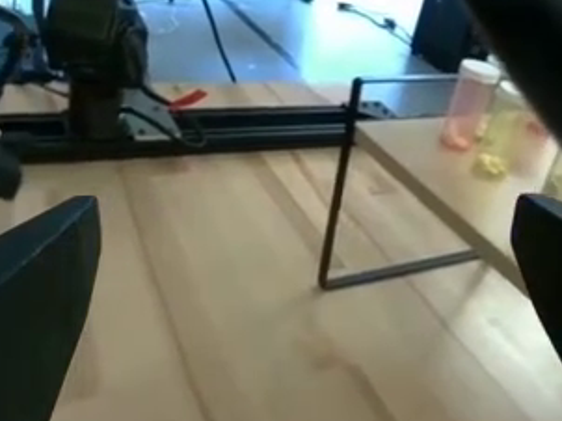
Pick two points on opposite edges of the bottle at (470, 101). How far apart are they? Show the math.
Real size ~ 6.4 cm
Opposite edges: (457, 150), (482, 62)
Size in pixels = sqrt((482 - 457)**2 + (150 - 62)**2) = 91 px
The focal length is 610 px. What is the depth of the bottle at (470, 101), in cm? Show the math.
Depth = focal length * real size / size in pixels = 610 * 6.4 / 91 = 42.9 cm
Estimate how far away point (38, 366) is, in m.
0.082
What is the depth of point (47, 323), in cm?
8.4
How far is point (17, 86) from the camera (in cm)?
72.2
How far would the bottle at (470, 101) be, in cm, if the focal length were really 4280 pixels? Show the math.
Depth = focal length * real size / size in pixels = 4280 * 6.4 / 91 = 301.0 cm
